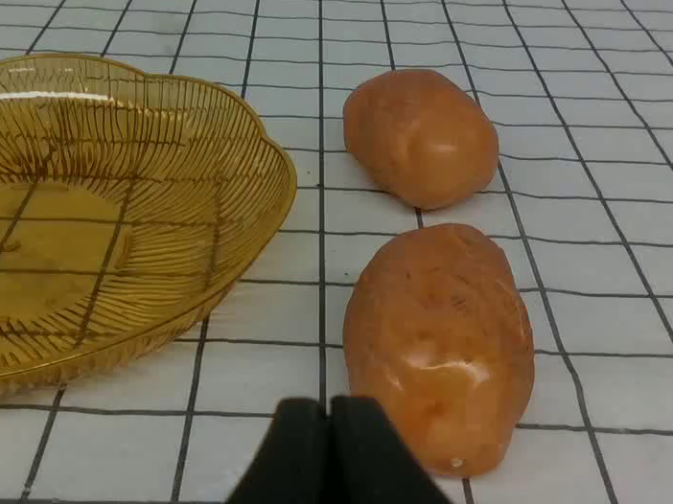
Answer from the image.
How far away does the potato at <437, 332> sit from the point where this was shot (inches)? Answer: 11 in.
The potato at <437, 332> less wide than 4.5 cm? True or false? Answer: False.
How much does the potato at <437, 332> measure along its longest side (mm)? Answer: 89 mm.
